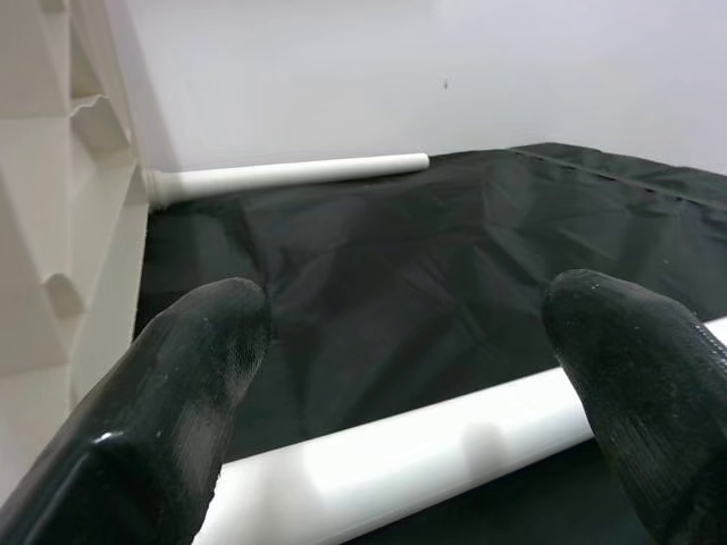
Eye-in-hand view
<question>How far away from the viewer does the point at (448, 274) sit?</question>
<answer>About 36.3 cm</answer>
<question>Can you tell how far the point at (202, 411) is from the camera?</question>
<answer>About 6.6 cm</answer>
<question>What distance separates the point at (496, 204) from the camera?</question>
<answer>About 51.8 cm</answer>
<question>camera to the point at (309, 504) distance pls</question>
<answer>About 15.0 cm</answer>
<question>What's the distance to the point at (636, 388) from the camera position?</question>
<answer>About 7.0 cm</answer>
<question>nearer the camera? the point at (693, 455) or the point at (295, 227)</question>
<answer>The point at (693, 455)</answer>
